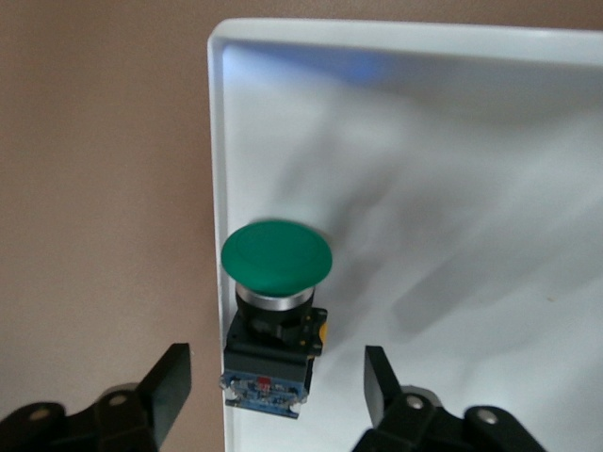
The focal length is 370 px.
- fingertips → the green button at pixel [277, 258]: 2in
